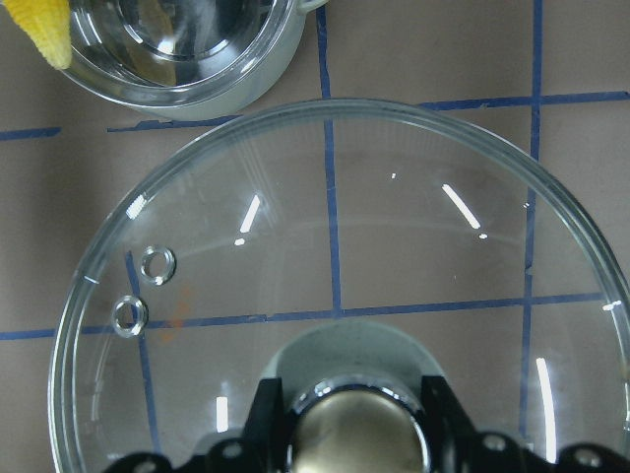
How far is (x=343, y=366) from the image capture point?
0.485 feet

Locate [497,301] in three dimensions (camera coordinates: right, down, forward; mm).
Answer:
(218, 83, 561)

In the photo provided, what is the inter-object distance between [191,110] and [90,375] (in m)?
0.27

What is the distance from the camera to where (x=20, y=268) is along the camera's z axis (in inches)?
21.56

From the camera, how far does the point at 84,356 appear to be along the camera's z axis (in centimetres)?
20.2

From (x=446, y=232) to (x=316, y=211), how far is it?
0.16 meters

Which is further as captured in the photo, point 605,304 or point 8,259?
point 8,259

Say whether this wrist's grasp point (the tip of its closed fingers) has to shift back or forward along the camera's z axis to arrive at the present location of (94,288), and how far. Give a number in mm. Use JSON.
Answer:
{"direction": "forward", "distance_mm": 41}

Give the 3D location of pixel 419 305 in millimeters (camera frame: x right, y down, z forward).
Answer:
(122, 89, 561)

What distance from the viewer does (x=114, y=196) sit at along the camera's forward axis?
1.744 ft

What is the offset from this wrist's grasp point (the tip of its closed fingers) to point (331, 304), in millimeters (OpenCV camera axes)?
(2, 27, 399)

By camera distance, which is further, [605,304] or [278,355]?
[605,304]

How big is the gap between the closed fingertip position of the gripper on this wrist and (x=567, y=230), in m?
0.12

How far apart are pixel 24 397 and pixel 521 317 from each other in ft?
2.09

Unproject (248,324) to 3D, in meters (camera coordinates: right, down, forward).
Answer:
(-0.083, 0.104, 0.519)

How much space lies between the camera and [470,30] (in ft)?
1.64

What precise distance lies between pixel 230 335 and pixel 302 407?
403mm

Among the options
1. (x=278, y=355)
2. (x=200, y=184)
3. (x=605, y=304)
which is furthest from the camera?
(x=200, y=184)

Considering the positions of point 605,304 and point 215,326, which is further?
point 215,326

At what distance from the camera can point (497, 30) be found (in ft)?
1.64

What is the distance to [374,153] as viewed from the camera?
18.84 inches

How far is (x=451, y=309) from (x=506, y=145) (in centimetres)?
39.6

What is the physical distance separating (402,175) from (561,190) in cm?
30.6

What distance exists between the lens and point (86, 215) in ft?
1.76

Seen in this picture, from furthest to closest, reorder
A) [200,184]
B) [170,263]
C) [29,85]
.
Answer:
[29,85], [200,184], [170,263]

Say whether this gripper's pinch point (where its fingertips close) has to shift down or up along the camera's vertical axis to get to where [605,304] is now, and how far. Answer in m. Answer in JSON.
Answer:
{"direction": "up", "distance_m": 0.029}

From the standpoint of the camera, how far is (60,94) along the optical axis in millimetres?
508
